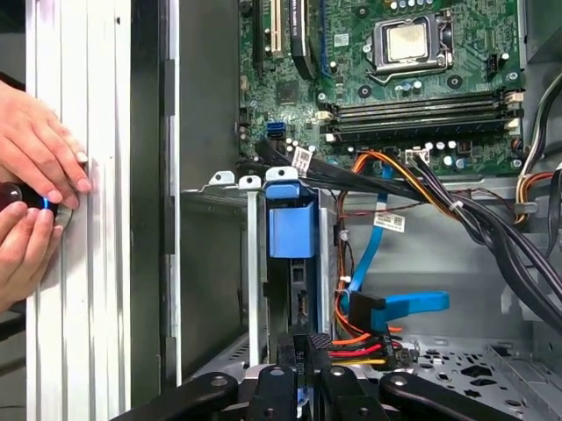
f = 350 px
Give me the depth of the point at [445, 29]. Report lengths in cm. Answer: about 29.9 cm
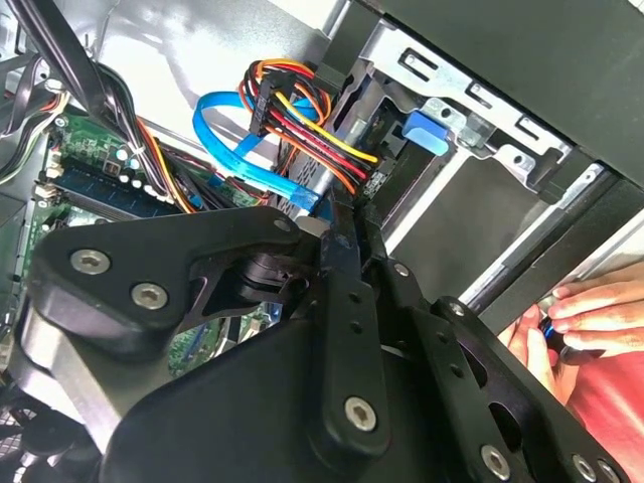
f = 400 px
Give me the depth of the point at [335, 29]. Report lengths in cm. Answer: about 11.4 cm
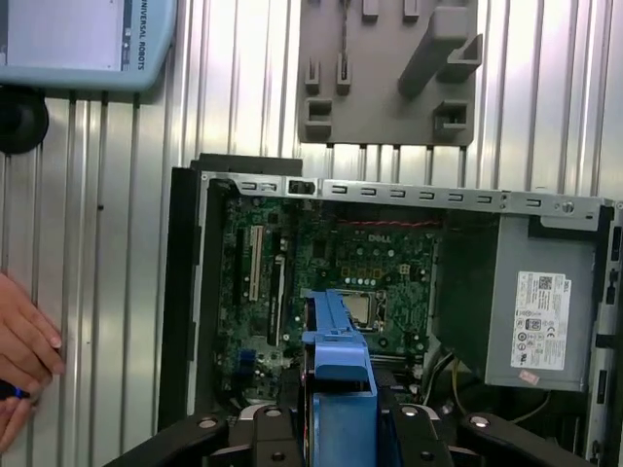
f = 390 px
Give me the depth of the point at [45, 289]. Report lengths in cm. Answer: about 48.1 cm
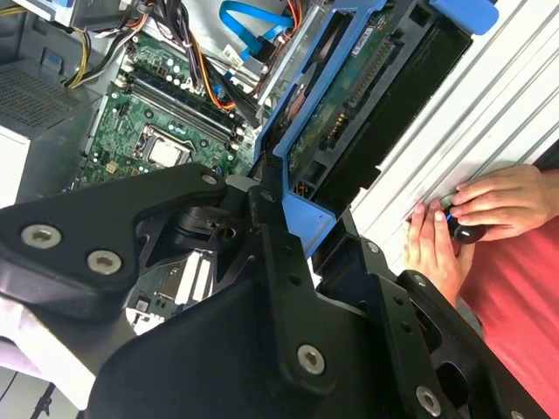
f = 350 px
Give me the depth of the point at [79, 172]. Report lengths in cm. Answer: about 47.2 cm
